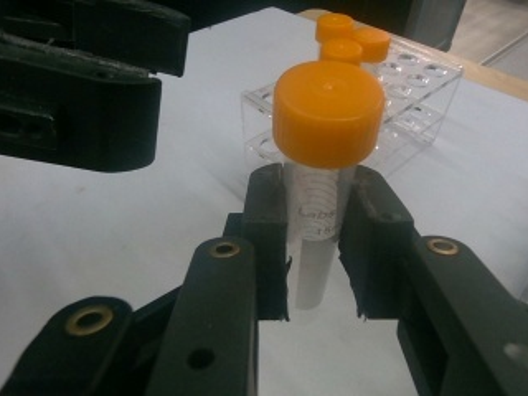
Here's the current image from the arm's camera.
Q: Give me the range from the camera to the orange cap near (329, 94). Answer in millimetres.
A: It's about 59 millimetres away.
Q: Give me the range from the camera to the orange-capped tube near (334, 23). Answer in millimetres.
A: It's about 194 millimetres away.
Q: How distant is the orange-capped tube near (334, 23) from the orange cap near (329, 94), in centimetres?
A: roughly 15.6 centimetres
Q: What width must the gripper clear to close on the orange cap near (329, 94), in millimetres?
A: 18 millimetres wide.
